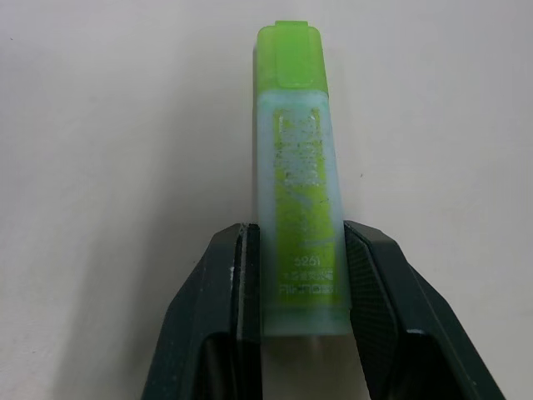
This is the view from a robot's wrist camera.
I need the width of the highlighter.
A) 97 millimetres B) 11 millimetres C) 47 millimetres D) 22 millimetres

D) 22 millimetres

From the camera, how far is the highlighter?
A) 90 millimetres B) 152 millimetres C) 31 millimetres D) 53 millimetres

A) 90 millimetres

